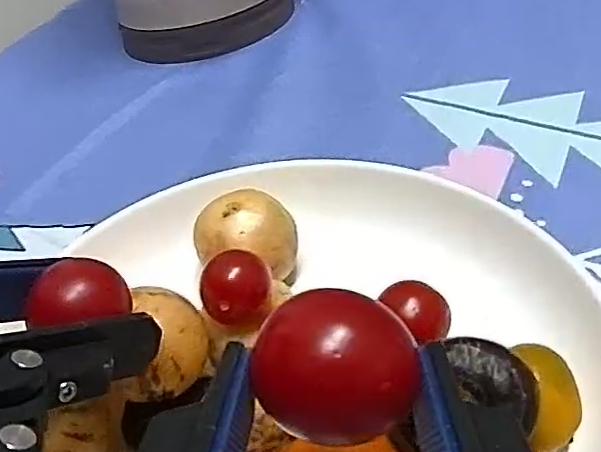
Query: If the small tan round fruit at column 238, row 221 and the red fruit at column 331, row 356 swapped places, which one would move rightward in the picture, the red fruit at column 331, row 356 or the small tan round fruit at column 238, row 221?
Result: the small tan round fruit
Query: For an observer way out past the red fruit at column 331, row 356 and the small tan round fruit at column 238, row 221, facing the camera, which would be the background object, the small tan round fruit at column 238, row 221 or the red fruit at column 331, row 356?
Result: the red fruit
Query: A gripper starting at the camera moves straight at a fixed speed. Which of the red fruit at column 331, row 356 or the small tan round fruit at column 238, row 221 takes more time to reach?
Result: the small tan round fruit
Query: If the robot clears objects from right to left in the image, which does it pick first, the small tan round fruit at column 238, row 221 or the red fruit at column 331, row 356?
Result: the red fruit
